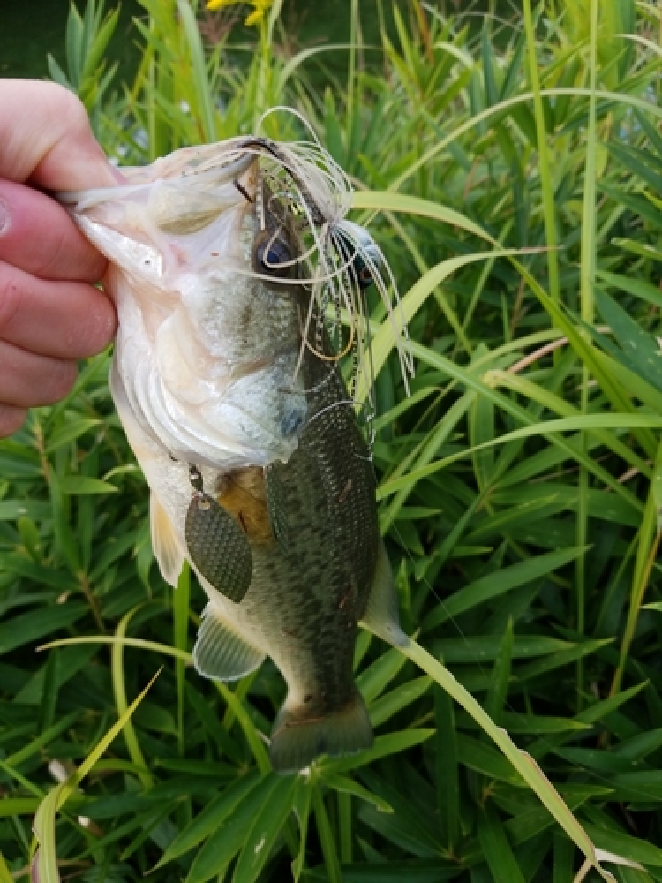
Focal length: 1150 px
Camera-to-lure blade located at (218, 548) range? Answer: 11.5 inches.
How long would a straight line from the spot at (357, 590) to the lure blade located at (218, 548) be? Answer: 2.1 inches.
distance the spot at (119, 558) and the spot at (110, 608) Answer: 0.9 inches.
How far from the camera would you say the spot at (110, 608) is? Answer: 15.9 inches.
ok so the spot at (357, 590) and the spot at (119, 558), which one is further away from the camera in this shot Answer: The spot at (119, 558).
